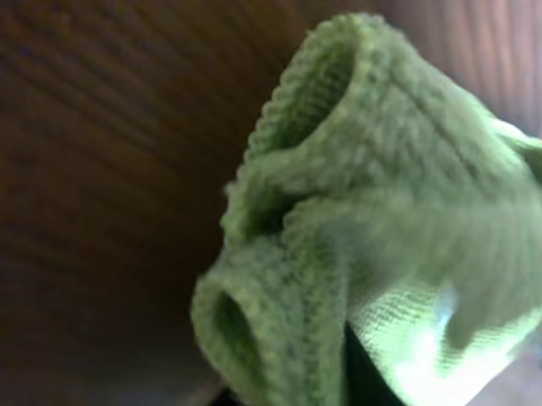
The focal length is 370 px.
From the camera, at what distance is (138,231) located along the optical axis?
0.217 ft

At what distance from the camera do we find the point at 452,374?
0.10 metres

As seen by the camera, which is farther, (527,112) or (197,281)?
(527,112)

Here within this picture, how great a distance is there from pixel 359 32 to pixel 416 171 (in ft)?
0.09

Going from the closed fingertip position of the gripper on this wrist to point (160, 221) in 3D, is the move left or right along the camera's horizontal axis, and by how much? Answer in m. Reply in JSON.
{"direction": "left", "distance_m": 0.027}

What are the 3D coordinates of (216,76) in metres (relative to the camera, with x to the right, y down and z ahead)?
(-0.009, -0.022, 0.064)

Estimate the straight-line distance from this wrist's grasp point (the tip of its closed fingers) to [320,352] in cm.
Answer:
3.6

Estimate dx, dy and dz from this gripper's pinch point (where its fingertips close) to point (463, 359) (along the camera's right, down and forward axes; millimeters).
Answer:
(45, 9, 1)

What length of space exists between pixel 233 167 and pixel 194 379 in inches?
2.05

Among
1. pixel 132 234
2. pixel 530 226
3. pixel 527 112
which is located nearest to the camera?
pixel 132 234

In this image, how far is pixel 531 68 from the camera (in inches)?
5.21

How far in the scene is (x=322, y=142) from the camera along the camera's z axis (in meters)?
0.06

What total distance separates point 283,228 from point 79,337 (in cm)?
4.1

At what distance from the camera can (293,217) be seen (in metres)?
0.07

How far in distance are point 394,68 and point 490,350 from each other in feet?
0.28

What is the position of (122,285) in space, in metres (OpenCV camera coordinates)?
(-0.027, 0.015, 0.068)

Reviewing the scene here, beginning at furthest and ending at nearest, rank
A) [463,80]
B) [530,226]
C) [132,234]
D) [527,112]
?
[527,112], [463,80], [530,226], [132,234]

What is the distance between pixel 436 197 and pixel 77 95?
0.07 m

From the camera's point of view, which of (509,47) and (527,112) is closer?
(509,47)

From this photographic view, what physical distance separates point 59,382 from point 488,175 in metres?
0.10

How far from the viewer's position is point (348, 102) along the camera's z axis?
63 mm

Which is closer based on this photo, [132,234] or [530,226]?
[132,234]

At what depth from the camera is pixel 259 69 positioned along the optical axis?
6.8 centimetres

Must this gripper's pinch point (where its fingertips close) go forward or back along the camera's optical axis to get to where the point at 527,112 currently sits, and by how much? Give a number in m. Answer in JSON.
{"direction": "forward", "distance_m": 0.050}

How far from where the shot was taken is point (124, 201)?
0.207 ft

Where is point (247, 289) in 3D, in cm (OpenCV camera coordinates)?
(-0.4, 1.4, 6.1)

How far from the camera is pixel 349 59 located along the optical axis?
2.57 inches
